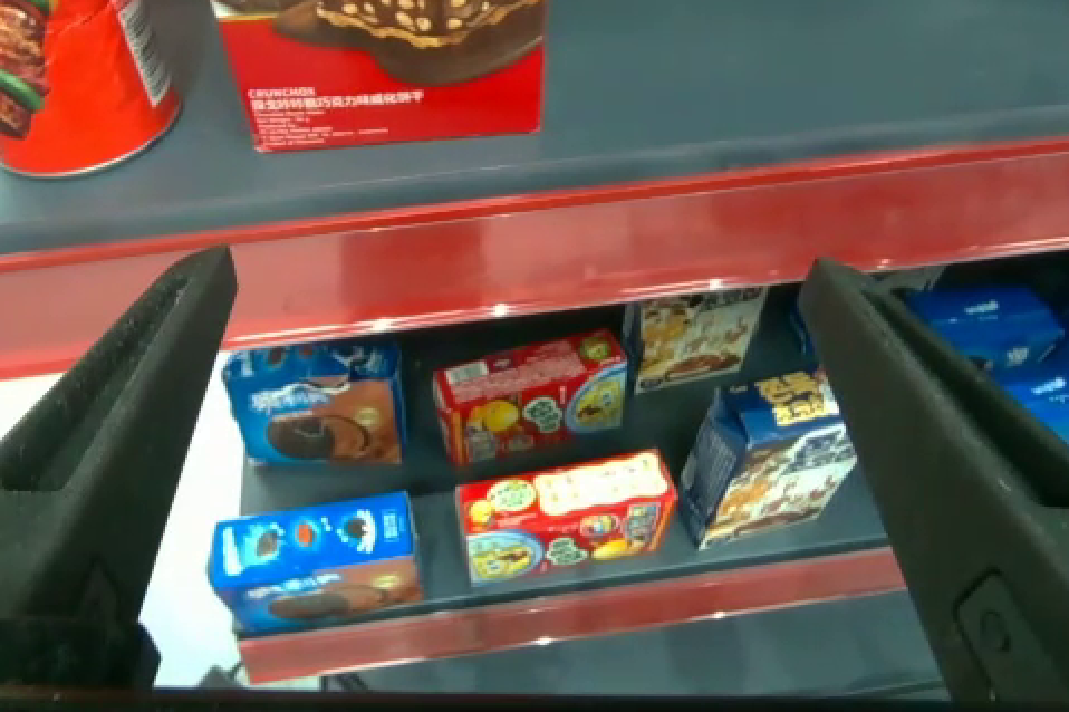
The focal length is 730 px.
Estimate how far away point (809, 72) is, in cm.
26.2
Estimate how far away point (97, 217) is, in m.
0.223
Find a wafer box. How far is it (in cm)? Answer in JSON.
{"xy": [378, 1], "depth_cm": 20.4}
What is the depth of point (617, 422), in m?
0.618
